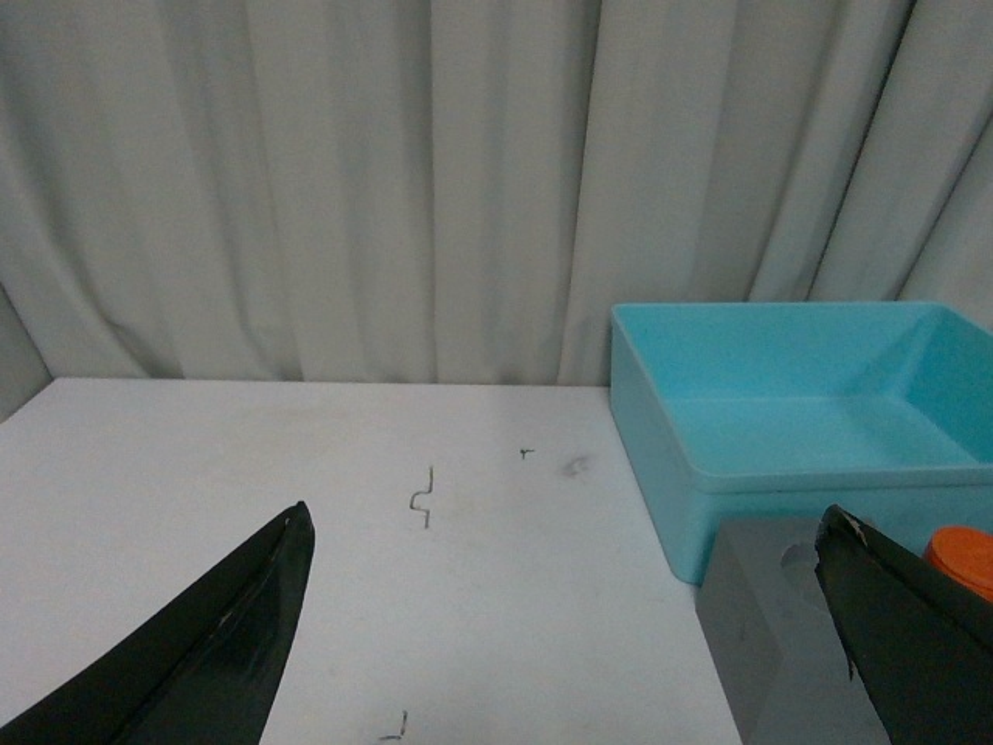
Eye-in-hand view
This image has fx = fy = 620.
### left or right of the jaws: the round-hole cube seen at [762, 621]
right

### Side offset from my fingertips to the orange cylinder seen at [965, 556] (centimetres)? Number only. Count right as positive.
+24.4

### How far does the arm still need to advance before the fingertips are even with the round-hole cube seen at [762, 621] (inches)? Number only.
4.7

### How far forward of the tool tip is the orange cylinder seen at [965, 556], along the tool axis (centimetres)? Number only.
16.1

